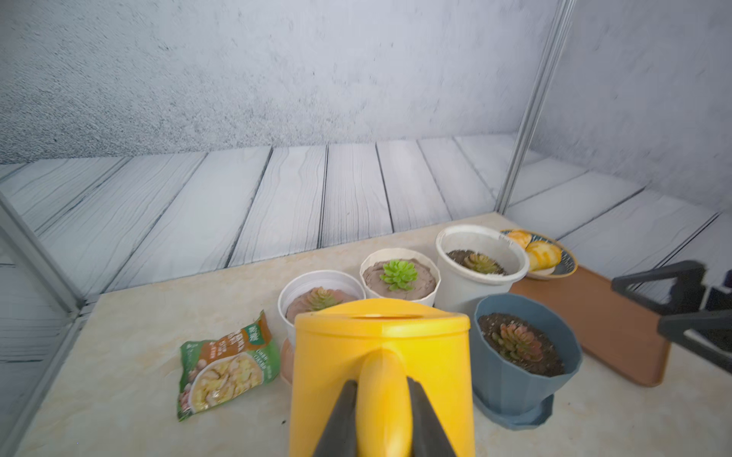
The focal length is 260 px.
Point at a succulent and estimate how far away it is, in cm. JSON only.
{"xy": [522, 348], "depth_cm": 35.6}
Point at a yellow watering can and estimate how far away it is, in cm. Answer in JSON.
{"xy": [382, 387], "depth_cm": 6.4}
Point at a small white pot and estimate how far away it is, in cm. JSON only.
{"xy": [466, 286], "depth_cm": 43.6}
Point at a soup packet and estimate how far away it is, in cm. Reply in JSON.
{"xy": [227, 365], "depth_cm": 40.1}
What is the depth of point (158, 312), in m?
0.493
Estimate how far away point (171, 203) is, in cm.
51.8
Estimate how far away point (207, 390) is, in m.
0.371
